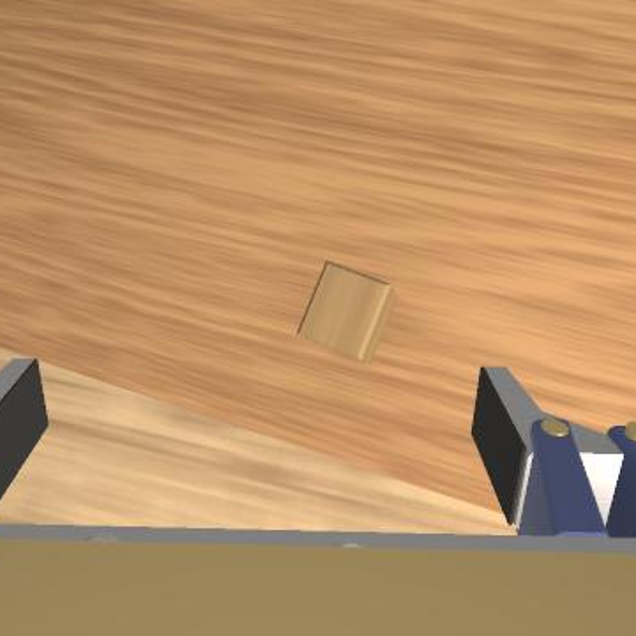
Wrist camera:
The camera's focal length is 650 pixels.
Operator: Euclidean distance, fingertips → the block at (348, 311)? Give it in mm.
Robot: 82 mm.
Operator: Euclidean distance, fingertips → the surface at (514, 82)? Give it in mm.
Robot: 175 mm.
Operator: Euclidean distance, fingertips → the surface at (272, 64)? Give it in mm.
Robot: 178 mm.
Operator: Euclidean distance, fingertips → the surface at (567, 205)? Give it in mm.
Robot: 154 mm.
